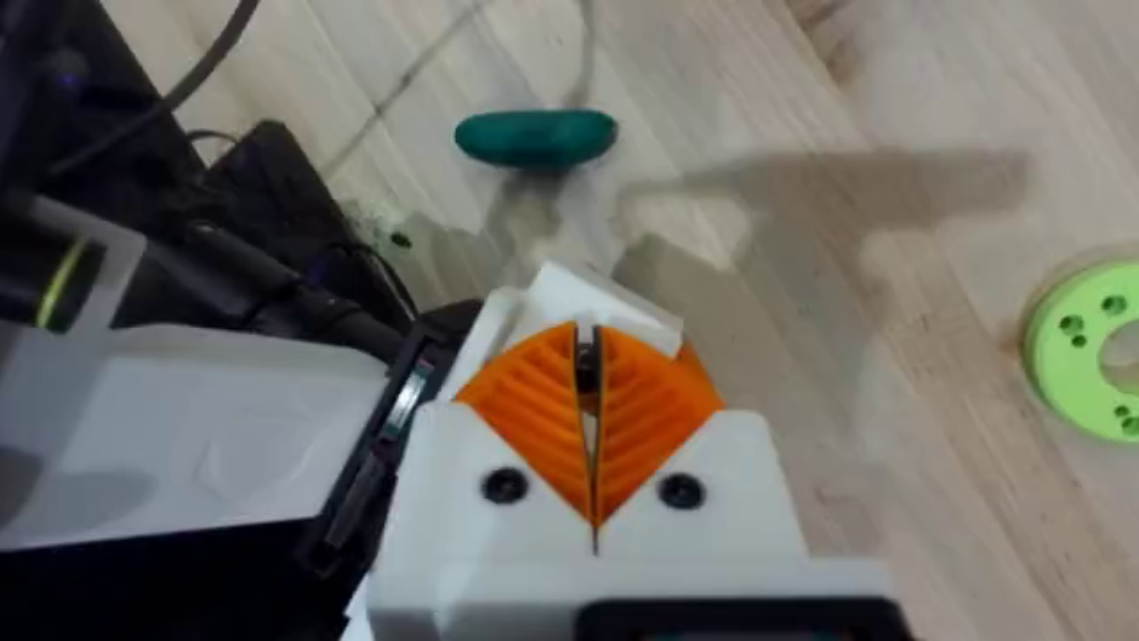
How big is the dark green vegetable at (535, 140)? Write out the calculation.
Physical size ≈ 8.9 cm
Endpoints: (456, 140), (614, 140)
Apparent size = 614 - 456 = 158 px
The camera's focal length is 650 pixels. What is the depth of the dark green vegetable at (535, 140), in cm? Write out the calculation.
Distance from the camera = focal length × physical size / apparent size = 650 × 8.9 / 158 = 36.6 cm
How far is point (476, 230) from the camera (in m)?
0.40
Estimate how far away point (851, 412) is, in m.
0.36
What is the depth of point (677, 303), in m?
0.38
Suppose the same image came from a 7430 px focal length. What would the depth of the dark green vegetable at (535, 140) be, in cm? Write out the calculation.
Distance from the camera = focal length × physical size / apparent size = 7430 × 8.9 / 158 = 418.5 cm
